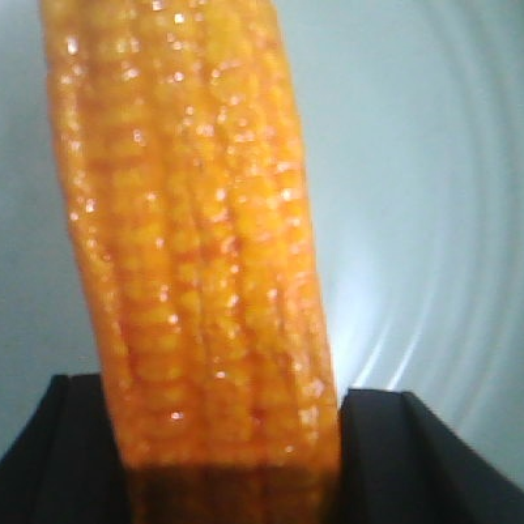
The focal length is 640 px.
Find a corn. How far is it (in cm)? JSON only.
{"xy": [175, 120], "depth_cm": 8.7}
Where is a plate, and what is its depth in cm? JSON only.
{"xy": [472, 124], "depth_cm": 14.7}
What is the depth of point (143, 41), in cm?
8.6
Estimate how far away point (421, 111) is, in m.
0.147
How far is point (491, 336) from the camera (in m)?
0.151
